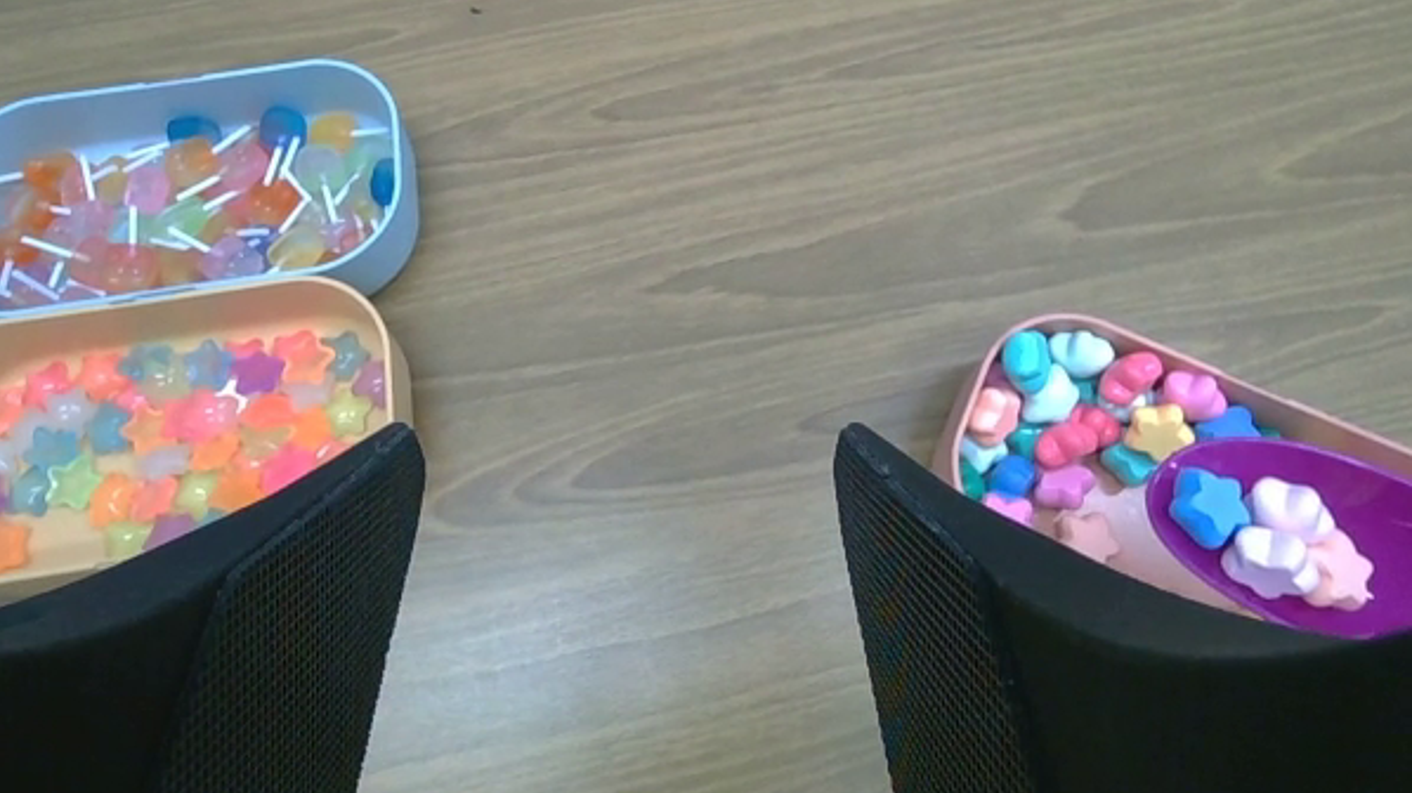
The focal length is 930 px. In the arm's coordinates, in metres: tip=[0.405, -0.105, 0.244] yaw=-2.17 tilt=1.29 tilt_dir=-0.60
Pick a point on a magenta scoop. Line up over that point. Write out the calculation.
Magenta scoop: at (1368, 501)
Where the gripper would land: (648, 613)
Error right in the picture ≈ 0.220 m
Error up in the picture ≈ 0.020 m
Picture right, in the arm's axes = (cos(yaw), sin(yaw)) = (cos(-2.17), sin(-2.17)) = (-0.564, -0.826)
Picture up, in the arm's axes = (-sin(yaw), cos(yaw)) = (0.826, -0.564)
Move = error right · picture right + error up · picture up = 0.220 · (-0.564, -0.826) + 0.020 · (0.826, -0.564) = (-0.108, -0.193) m
Target = tip + move = (0.405, -0.105) + (-0.108, -0.193) = (0.297, -0.298) m
Length of the move = √((-0.108)² + (-0.193)²) = 0.221 m
Lined up to begin with (within 0.02 m)? 0.221 ≥ 0.02, so no
